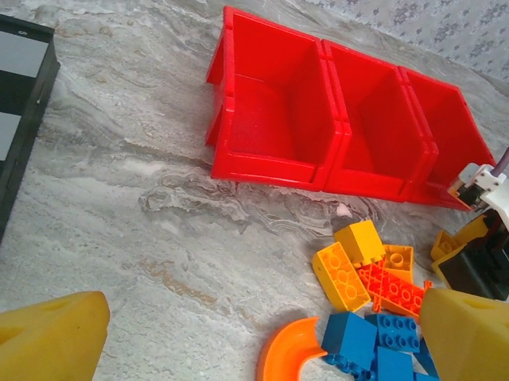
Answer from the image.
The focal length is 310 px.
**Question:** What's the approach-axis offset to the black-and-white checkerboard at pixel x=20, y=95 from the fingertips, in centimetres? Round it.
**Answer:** 18 cm in the pointing direction.

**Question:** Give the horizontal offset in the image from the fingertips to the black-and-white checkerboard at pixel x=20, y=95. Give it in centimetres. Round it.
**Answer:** Maybe 19 cm to the left.

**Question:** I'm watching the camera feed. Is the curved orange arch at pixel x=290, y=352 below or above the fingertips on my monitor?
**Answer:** In the picture, the curved orange arch at pixel x=290, y=352 is below the fingertips.

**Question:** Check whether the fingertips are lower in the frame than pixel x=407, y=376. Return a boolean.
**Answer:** False.

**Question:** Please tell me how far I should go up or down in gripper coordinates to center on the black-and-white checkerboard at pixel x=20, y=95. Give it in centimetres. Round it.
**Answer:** Move the gripper 4 cm up.

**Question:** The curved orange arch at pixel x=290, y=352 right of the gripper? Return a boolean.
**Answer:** true

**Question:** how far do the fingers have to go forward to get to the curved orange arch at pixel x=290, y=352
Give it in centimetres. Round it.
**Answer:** Approximately 11 cm.

